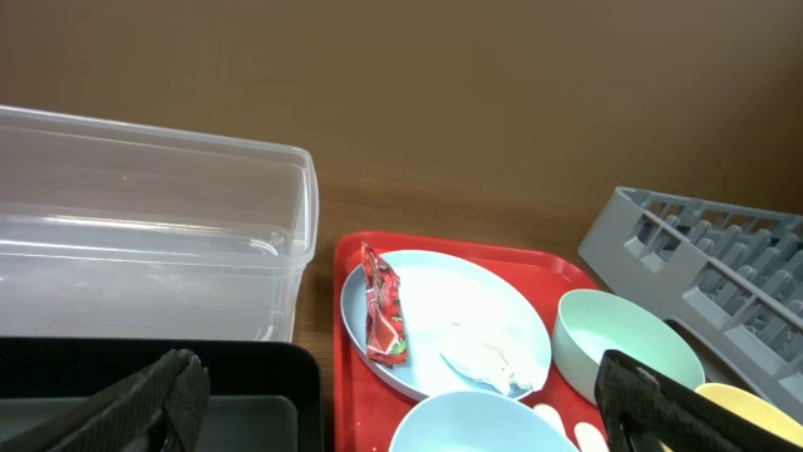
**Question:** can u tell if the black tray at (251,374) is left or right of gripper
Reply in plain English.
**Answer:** In the photo, the black tray at (251,374) is found to the left of the gripper.

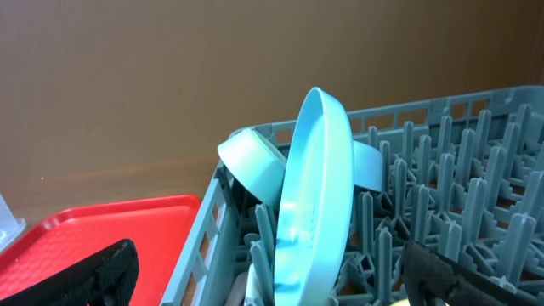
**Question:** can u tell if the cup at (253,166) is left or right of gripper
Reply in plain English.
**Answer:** In the photo, the cup at (253,166) is found to the left of the gripper.

